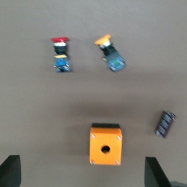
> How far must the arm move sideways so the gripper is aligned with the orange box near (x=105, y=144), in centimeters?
About 3.0 cm right, I think.
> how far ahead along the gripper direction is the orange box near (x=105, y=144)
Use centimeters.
About 31.3 cm along the axis.
